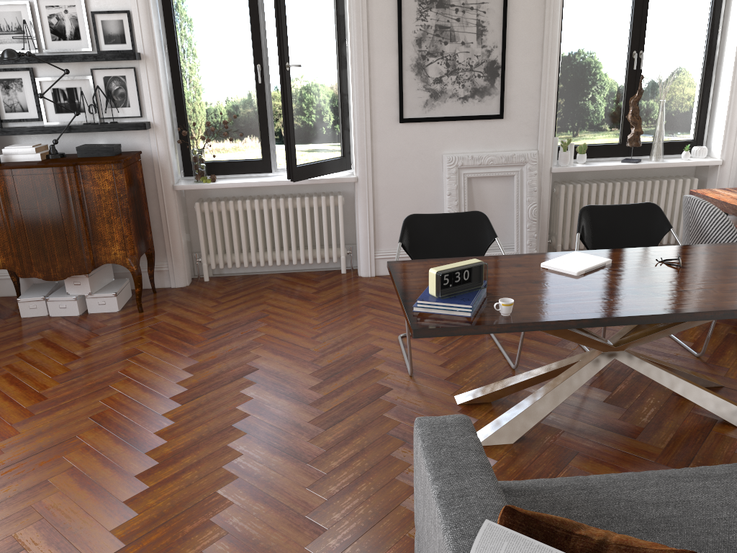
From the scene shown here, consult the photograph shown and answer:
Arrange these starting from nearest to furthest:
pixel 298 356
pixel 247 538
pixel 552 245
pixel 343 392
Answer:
pixel 247 538 → pixel 343 392 → pixel 298 356 → pixel 552 245

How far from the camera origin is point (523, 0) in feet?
16.8

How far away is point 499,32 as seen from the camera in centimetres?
518

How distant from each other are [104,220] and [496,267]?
304 cm

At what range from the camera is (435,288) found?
9.24 feet

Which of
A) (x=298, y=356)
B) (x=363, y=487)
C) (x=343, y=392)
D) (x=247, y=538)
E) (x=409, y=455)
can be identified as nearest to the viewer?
(x=247, y=538)

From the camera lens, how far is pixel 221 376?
13.1 feet

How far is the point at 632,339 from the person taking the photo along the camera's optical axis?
10.7ft

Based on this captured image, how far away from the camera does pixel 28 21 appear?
4.87 metres

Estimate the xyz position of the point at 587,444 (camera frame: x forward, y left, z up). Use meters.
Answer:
(3.14, -1.08, -0.76)

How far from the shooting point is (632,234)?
4.26 meters

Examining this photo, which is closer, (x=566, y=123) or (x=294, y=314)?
(x=294, y=314)

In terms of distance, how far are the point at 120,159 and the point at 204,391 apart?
2.01 m

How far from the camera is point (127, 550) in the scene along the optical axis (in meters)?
2.55

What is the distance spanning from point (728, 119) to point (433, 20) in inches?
108

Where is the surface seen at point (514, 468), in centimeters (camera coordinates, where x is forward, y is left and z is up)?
(298, -68, -83)

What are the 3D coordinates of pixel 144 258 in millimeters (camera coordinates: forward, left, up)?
(5573, 1958, 282)

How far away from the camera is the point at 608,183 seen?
5.81m

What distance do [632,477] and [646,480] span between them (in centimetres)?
5

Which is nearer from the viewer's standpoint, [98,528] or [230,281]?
[98,528]

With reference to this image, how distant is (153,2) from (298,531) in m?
4.27

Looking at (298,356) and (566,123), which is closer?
(298,356)

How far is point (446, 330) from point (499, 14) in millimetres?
3510
